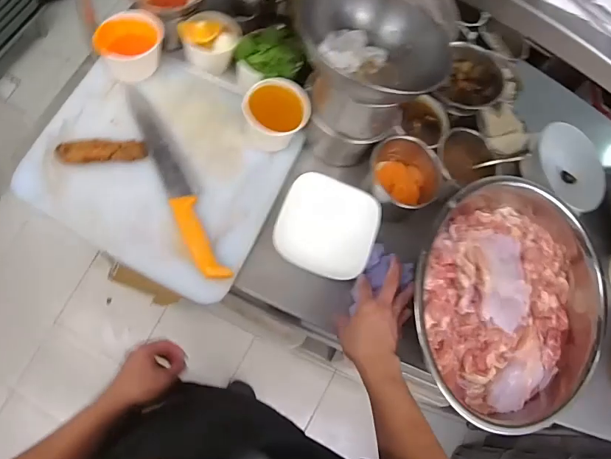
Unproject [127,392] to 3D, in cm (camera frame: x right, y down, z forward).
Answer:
(-19.8, 19.9, 48.8)

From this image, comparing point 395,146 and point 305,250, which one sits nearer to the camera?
point 305,250

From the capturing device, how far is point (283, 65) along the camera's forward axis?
716mm

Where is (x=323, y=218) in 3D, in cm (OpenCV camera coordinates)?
(2.7, -1.5, 68.4)

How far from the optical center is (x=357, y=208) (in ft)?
2.307

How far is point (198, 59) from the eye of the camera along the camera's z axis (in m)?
0.713

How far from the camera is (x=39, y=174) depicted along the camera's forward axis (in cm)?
61.9

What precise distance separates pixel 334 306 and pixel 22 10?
5.103 feet

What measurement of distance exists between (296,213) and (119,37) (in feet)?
1.324

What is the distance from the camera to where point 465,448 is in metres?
1.503

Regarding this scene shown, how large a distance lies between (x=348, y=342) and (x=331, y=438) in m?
1.001

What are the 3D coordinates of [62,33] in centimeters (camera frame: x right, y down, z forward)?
(-104.5, -84.4, 164.7)

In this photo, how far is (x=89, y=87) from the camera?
665mm

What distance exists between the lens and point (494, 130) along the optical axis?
0.761m

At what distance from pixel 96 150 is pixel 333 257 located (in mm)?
386

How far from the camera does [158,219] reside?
63.4 cm

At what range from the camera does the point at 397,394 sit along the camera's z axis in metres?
0.526

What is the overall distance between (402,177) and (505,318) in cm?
30.1

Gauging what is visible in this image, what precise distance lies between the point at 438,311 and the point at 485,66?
0.444m
